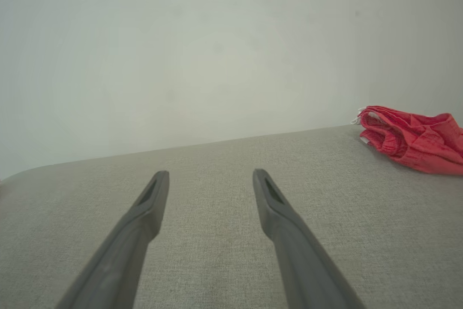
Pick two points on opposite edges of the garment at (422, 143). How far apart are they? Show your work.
Real span ≈ 6.7 cm
Opposite edges: (420, 170), (425, 116)
Span in pixels = √((425 − 420)² + (170 − 116)²) = 54 px
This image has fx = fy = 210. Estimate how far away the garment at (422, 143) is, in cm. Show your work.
Distance from the camera = focal length × real span / span in pixels = 210 × 6.7 / 54 = 26.1 cm
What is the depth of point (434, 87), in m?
0.51
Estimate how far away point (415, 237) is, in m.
0.19
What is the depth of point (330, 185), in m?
0.27
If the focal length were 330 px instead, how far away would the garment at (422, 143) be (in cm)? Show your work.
Distance from the camera = focal length × real span / span in pixels = 330 × 6.7 / 54 = 40.9 cm
